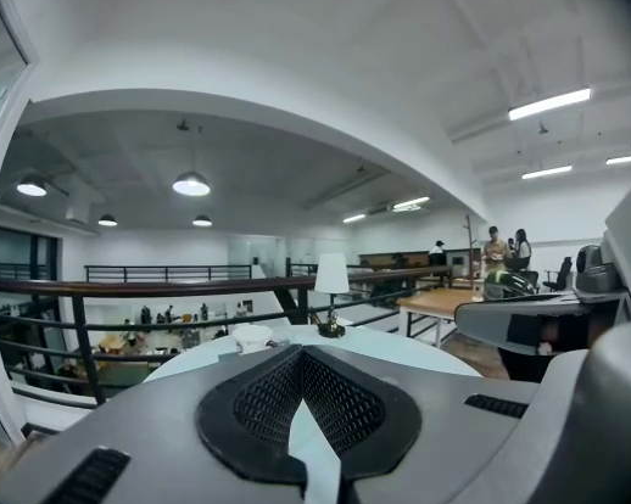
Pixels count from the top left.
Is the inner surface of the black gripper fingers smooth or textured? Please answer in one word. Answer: Textured
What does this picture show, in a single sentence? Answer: It shows a wide-angle view from a gripper positioned over a round table beside a railing in a bright, multi-level interior.
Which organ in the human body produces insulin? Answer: Insulin is produced by the pancreas.
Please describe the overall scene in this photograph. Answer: The photograph shows a large indoor space with white walls, viewed from an upper level bordered by a railing. A gripper with black fingers fills the foreground, above a pale round table that holds a lamp and a white object. A lower floor is visible beyond the railing, and several people stand in the background on the right.
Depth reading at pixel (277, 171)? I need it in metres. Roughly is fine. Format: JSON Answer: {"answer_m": 4.1}
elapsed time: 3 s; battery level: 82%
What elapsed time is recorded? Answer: The recorded elapsed time is 3 s.
